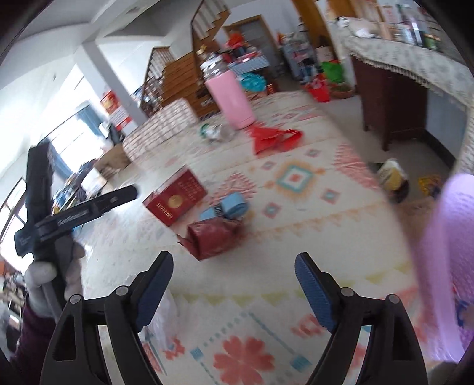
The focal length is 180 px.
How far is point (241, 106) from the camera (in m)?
0.37
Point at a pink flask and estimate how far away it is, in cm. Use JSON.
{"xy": [222, 84], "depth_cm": 33.2}
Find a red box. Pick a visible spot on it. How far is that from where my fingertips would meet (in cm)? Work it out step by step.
Where the fingertips would meet: pixel (235, 254), depth ≈ 12.9 cm
Red box: pixel (181, 191), depth ≈ 26.6 cm
Forward = object depth - fingertip depth = 26.6 - 12.9 = 13.7 cm
Right of the fingertips ≈ -7.9 cm
Down from the fingertips ≈ -5.5 cm
Distance = √(forward² + right² + down²) = √(13.7² + (-7.9)² + (-5.5)²) = 16.7 cm
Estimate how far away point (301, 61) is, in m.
2.57
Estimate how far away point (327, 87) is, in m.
1.88
